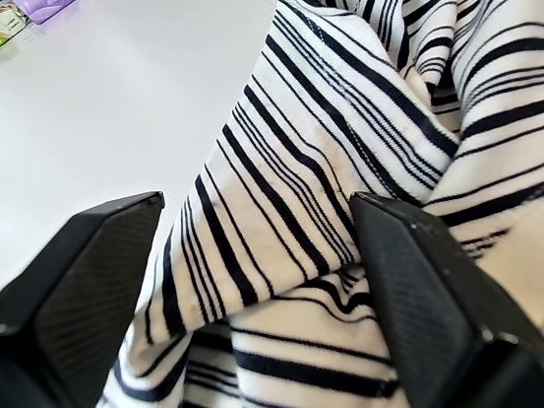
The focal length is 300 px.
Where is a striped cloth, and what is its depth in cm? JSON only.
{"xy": [422, 111], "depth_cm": 9.0}
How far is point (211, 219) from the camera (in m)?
0.11
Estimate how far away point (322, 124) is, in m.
0.11
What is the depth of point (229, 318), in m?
0.08
